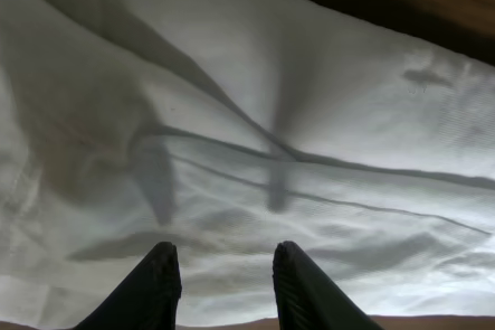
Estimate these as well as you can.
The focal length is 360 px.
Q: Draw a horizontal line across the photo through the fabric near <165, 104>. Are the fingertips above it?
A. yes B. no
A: B. no
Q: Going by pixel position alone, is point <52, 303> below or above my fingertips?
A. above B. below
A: B. below
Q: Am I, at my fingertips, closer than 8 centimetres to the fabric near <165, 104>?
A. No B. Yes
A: B. Yes
